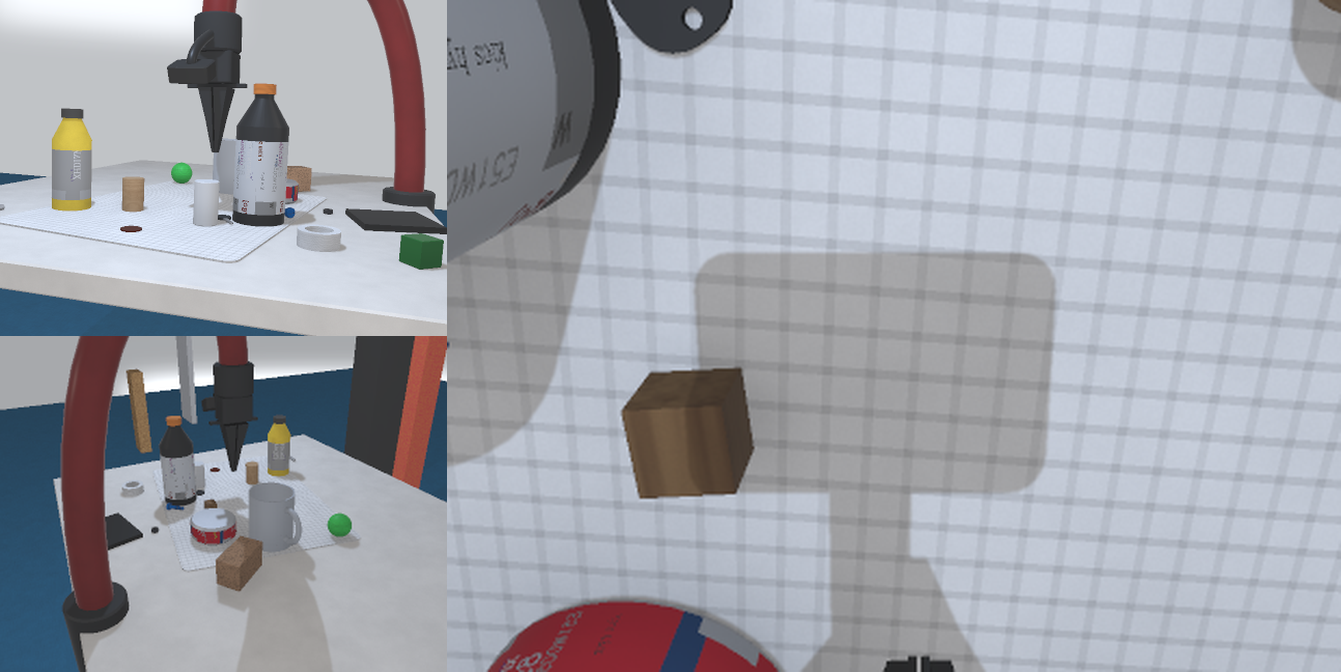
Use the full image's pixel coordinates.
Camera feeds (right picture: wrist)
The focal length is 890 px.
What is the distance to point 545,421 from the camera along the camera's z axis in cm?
20.8

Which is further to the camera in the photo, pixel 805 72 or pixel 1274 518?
pixel 1274 518

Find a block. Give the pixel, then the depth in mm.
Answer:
(688,433), 184 mm

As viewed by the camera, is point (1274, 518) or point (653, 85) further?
point (1274, 518)

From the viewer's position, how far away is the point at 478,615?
0.230 metres

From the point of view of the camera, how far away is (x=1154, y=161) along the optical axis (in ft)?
0.590

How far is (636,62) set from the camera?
0.585 ft

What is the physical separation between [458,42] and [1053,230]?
11.4cm

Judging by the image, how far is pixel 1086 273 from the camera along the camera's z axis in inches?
7.45

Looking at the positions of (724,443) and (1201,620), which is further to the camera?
(1201,620)

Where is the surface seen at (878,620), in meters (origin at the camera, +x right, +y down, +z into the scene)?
(-0.004, 0.073, 0.225)

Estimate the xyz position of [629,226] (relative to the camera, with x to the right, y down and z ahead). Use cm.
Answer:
(-5.6, -2.3, 19.1)

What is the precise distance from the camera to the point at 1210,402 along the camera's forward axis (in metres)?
0.199

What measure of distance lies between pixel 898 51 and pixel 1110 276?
2.54 inches

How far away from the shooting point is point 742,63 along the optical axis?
0.582 feet

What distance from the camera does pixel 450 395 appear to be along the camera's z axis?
0.207 m

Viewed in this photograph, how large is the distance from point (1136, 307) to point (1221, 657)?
101 mm

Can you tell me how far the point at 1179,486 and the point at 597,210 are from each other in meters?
0.145
